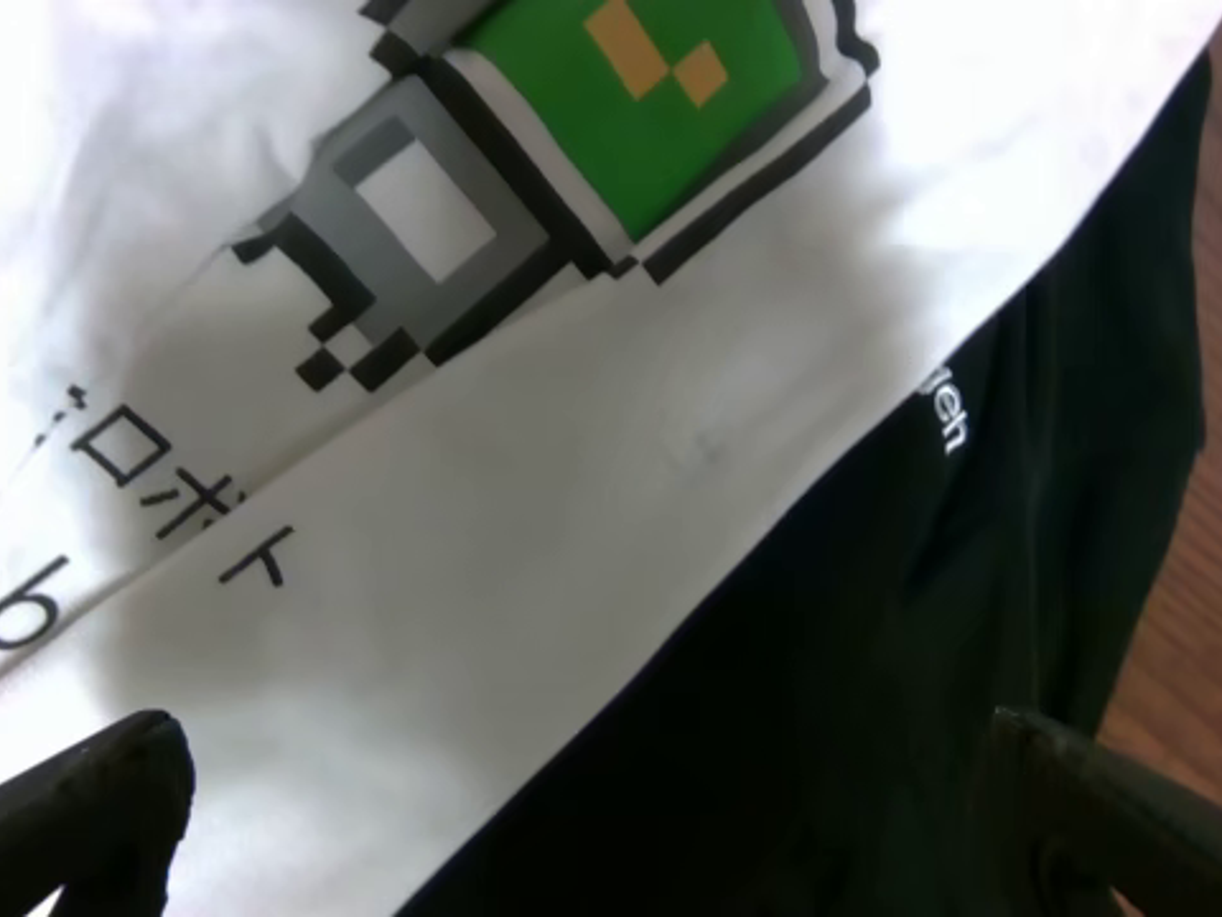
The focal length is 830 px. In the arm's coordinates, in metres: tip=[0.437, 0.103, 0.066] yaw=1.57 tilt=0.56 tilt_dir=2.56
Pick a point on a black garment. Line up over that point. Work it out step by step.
Black garment: pixel (757, 793)
Spot straight below the gripper: (476, 644)
Offset right in the image ~ 0.057 m
Offset up in the image ~ -0.034 m
Image right, in the arm's axes = (cos(yaw), sin(yaw)) = (cos(1.57), sin(1.57)) = (0.001, 1.000)
Image up, in the arm's axes = (-sin(yaw), cos(yaw)) = (-1.000, 0.001)
Move = offset right * image right + offset up * image up = 0.057 * (0.001, 1.000) + (-0.034) * (-1.000, 0.001) = (0.034, 0.057) m
Goal = tip + move = (0.437, 0.103) + (0.034, 0.057) = (0.471, 0.160) m
Distance to move = sqrt(0.034**2 + 0.057**2) = 0.066 m
Already lined up (within 0.02 m)? 0.066 >= 0.02, so no
